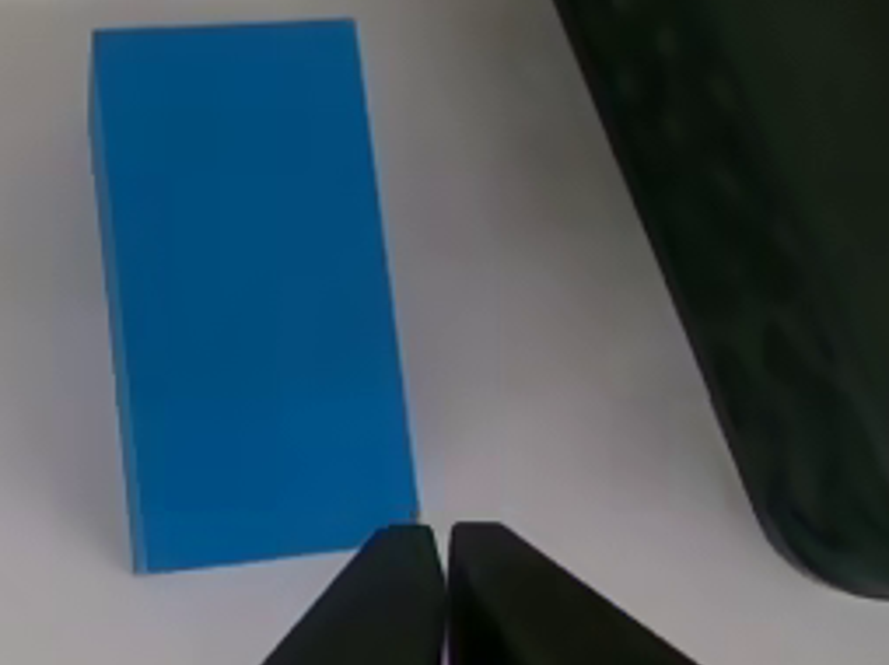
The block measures 0.04 meters across.
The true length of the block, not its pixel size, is 0.08 meters.
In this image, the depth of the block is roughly 0.20 meters.
